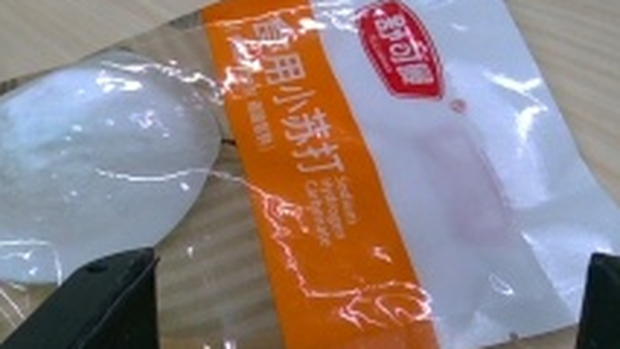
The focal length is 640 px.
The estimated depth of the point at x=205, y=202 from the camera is 171 mm.
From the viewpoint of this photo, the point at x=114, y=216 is 171 mm away.
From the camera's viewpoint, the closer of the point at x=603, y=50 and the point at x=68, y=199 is the point at x=68, y=199.
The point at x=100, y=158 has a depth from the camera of 183 mm.
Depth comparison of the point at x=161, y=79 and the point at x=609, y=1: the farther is the point at x=609, y=1.
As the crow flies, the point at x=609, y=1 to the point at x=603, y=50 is 27 mm.
